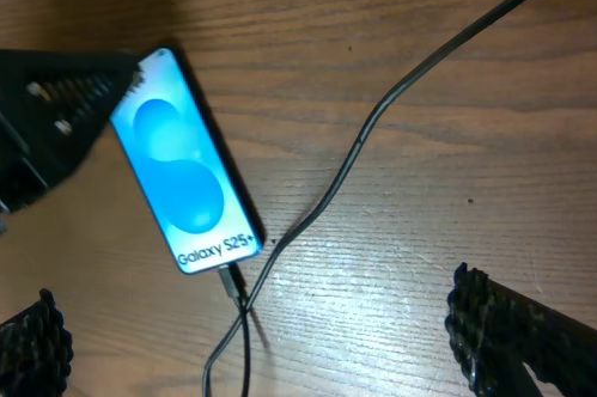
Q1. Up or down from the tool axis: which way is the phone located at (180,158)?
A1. It's down.

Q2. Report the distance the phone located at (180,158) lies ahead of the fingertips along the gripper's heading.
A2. Roughly 18.2 cm ahead of the tips.

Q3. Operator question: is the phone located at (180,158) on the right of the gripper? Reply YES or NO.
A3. NO

